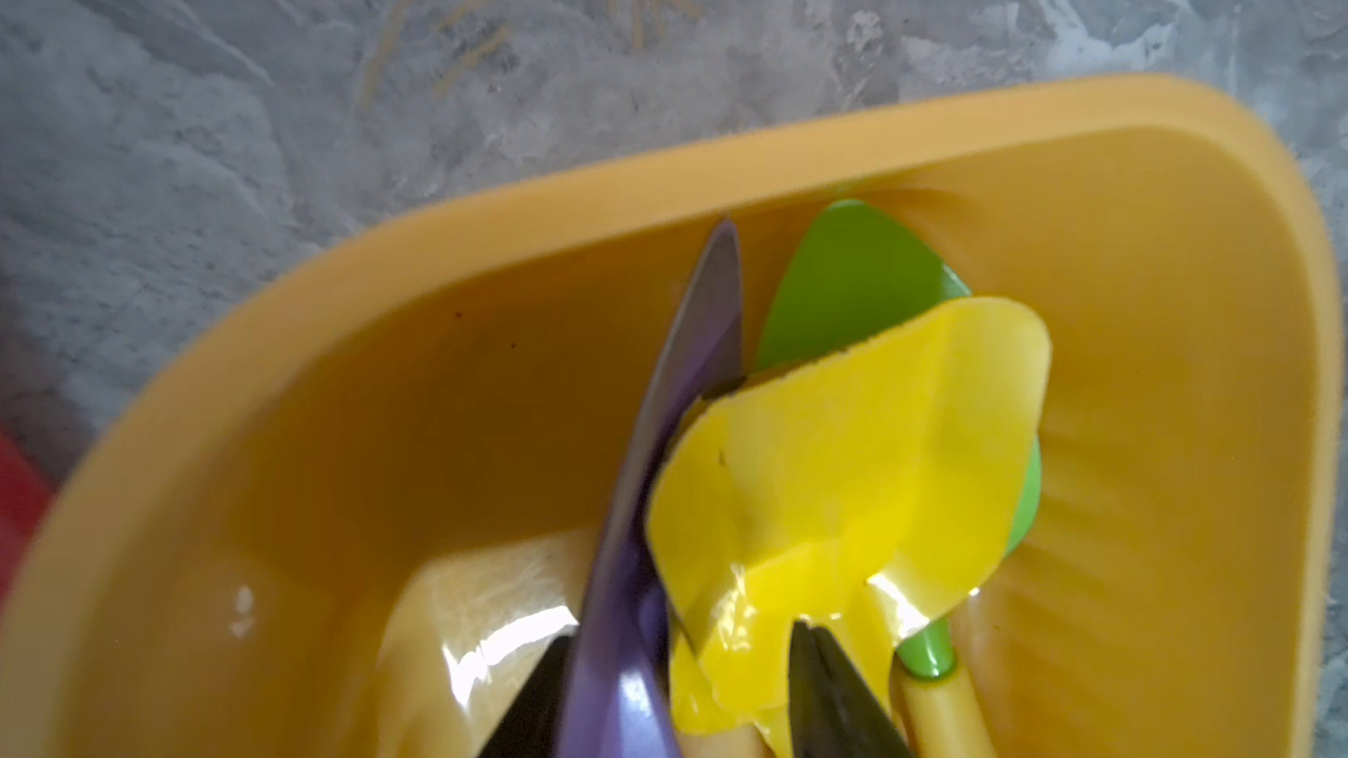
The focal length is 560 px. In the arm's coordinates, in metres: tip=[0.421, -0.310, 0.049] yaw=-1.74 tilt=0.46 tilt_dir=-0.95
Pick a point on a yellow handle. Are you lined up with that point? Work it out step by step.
Yellow handle: pixel (956, 753)
Spot straight below the gripper: (690, 650)
Offset right in the picture ≈ 0.066 m
Offset up in the picture ≈ -0.044 m
Picture right, in the arm's axes = (cos(yaw), sin(yaw)) = (cos(-1.74), sin(-1.74)) = (-0.168, -0.986)
Picture up, in the arm's axes = (-sin(yaw), cos(yaw)) = (0.986, -0.168)
Move = offset right × picture right + offset up × picture up = 0.066 × (-0.168, -0.986) + (-0.044) × (0.986, -0.168) = (-0.054, -0.058) m
Target = tip + move = (0.421, -0.310) + (-0.054, -0.058) = (0.367, -0.368) m
Distance to move = √((-0.054)² + (-0.058)²) = 0.079 m
Lined up (within 0.02 m)? 0.079 ≥ 0.02, so no
